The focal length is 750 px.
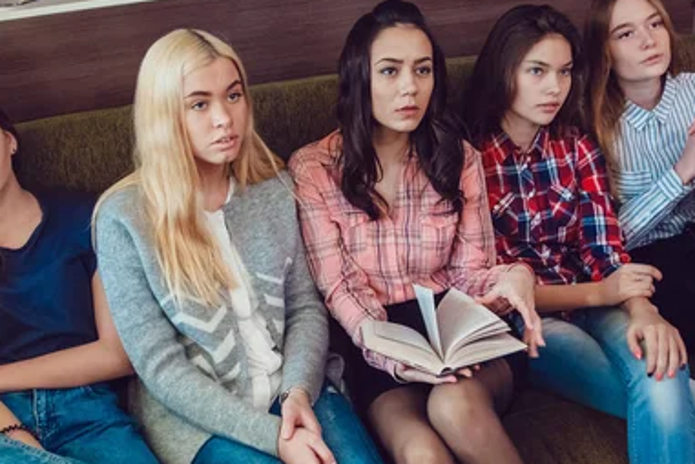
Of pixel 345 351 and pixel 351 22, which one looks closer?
pixel 345 351

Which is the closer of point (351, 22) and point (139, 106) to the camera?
point (139, 106)

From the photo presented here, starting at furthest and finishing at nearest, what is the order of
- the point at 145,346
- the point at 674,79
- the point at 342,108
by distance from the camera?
the point at 674,79 → the point at 342,108 → the point at 145,346

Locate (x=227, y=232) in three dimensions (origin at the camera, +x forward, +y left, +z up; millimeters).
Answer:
(1379, 224, -2)

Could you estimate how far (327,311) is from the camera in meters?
1.49

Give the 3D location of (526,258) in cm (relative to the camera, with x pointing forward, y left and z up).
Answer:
(164, -39, -6)

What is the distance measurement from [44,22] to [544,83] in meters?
1.15

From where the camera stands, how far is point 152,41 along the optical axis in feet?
6.15

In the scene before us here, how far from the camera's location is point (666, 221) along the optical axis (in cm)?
174

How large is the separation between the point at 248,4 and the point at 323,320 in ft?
3.00

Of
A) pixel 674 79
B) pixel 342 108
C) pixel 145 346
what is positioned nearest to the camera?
pixel 145 346

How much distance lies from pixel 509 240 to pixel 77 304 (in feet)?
3.00

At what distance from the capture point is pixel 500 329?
4.09 ft

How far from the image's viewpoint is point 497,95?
1606 mm

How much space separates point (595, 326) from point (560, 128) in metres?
0.44

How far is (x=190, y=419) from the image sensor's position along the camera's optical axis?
1.27m

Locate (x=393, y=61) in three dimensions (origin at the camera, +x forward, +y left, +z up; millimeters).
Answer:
(1434, -85, 320)

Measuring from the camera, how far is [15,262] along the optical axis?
4.58 ft

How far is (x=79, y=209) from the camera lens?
58.1 inches

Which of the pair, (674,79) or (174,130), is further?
(674,79)

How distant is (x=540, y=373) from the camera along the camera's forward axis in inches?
58.7

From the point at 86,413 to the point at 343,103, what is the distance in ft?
2.53

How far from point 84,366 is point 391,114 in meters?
0.75
